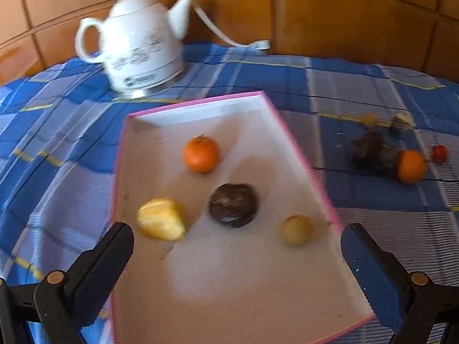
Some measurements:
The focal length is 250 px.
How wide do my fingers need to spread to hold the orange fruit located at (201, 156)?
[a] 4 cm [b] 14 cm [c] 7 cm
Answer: a
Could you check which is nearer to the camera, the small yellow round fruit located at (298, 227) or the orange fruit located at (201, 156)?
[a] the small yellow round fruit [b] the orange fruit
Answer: a
